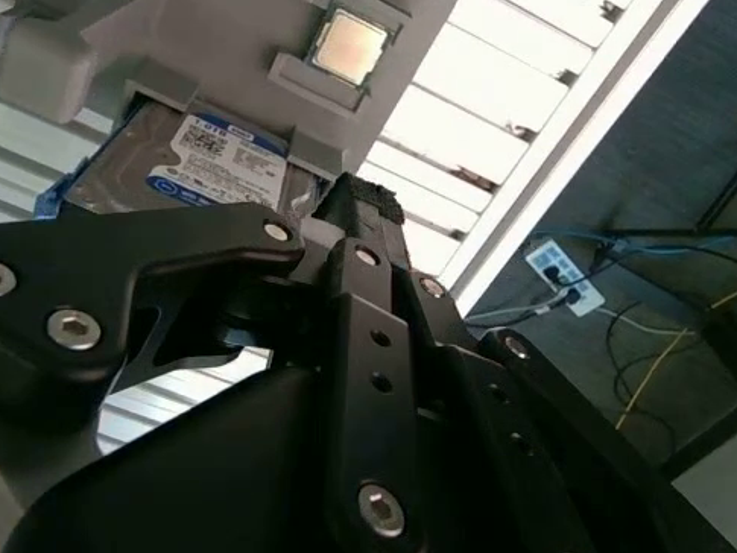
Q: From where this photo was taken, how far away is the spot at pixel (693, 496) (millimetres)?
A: Roughly 1748 mm.
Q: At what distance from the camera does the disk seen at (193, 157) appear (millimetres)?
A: Somewhere near 284 mm.
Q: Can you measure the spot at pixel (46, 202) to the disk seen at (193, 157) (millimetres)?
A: It's about 83 mm.
